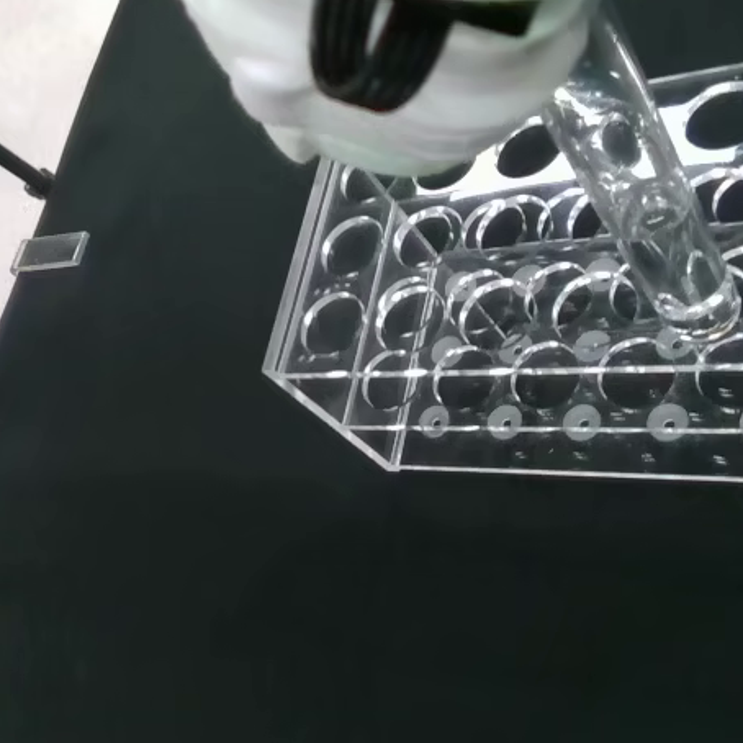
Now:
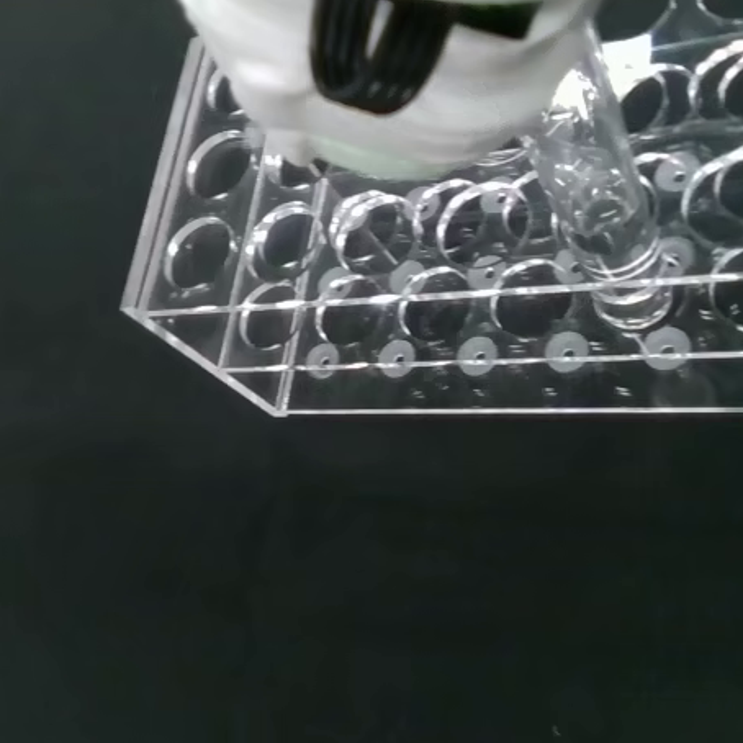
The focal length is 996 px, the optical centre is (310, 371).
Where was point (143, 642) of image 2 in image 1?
[263, 675]
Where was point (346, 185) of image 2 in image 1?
[457, 262]
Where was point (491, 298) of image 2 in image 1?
[599, 374]
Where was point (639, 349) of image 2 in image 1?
[737, 423]
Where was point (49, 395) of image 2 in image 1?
[178, 444]
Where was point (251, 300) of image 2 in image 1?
[372, 365]
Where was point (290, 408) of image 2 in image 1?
[403, 463]
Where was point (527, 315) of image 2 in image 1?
[632, 389]
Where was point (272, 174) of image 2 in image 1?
[395, 253]
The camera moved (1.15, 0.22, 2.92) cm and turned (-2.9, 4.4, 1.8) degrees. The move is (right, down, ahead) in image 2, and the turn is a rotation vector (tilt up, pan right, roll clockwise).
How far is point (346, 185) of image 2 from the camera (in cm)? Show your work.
In image 1: (457, 262)
Lens distortion: small
Corrected for the turn = (457, 262) rotated by (2.9, -4.4, -1.8) degrees = (376, 208)
Parallax in x = 376 - 346 = 30 px
Pixels from centre = 376 - 310 = 66 px
Depth = (focal length * move right - pixels from centre * move ahead) / parallax = (996 * 1.15 - 66 * 2.92) / 30 = (1145.4 - 192.72) / 30 = 952.68 / 30 = 31.8 cm
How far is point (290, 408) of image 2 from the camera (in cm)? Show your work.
In image 1: (403, 463)
Lens distortion: small
Corrected for the turn = (403, 463) rotated by (2.9, -4.4, -1.8) degrees = (328, 410)
Parallax in x = 328 - 290 = 38 px
Pixels from centre = 328 - 310 = 18 px
Depth = (focal length * move right - pixels from centre * move ahead) / parallax = (996 * 1.15 - 18 * 2.92) / 38 = (1145.4 - 52.56) / 38 = 1092.84 / 38 = 28.8 cm
